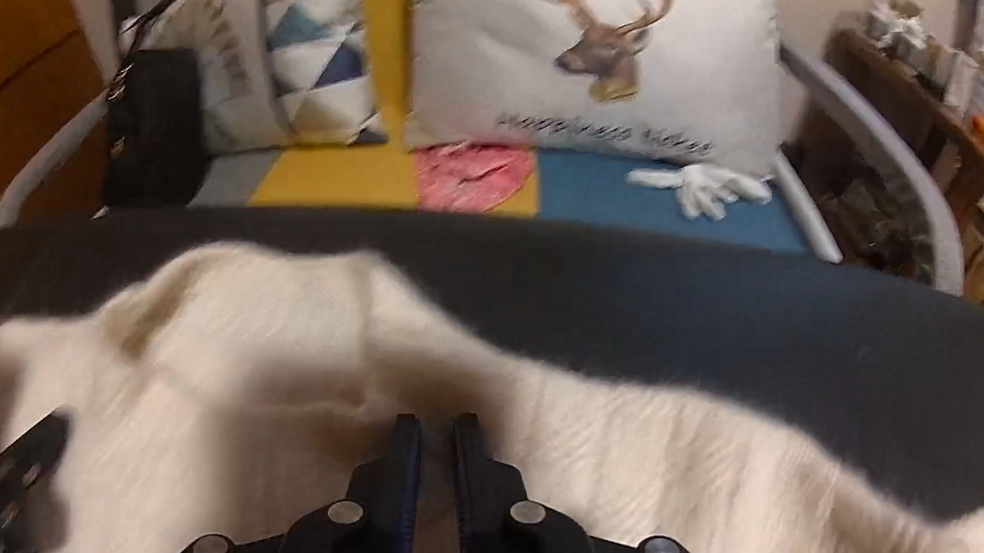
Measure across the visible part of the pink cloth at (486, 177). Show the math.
True size ≈ 13.7 cm
Edge pixels: (415, 177), (526, 177)
Apparent size = 526 - 415 = 111 px
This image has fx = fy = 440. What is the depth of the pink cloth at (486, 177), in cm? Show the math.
Distance = focal length * true size / apparent size = 440 * 13.7 / 111 = 54.3 cm
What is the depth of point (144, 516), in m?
0.104
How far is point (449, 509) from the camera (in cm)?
10.3
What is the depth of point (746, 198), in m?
0.448
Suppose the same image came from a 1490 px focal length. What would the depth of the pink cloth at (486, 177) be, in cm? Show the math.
Distance = focal length * true size / apparent size = 1490 * 13.7 / 111 = 183.9 cm
